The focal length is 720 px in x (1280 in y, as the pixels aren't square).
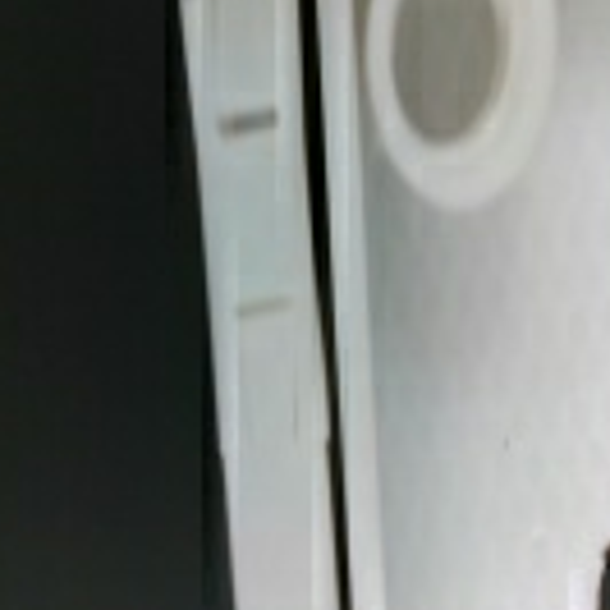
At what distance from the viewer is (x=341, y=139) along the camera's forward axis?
14.2 centimetres

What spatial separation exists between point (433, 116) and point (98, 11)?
0.078 meters

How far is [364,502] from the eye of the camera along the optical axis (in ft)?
0.483

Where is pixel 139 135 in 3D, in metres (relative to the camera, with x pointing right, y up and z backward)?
(-0.039, 0.022, -0.167)

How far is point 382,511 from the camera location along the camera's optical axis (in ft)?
0.572

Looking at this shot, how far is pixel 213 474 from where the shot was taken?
0.175 metres

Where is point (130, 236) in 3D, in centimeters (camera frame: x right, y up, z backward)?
(-4.2, 0.9, -17.0)

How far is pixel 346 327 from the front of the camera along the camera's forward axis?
0.144m

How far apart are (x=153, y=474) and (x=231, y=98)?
0.205 feet

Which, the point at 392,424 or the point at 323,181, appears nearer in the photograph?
the point at 323,181

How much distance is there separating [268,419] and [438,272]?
0.152ft

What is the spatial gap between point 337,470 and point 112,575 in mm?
64

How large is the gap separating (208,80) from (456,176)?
0.050 metres

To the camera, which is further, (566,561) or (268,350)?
(566,561)

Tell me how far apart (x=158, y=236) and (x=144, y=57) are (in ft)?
0.078

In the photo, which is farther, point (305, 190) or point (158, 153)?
point (158, 153)

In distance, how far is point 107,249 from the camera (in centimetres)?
17.0

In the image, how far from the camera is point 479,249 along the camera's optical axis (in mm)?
167

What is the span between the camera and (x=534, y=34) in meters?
0.146

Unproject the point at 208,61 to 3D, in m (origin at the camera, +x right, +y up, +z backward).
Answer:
(-0.019, 0.027, -0.139)

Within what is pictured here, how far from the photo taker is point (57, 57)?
0.165m
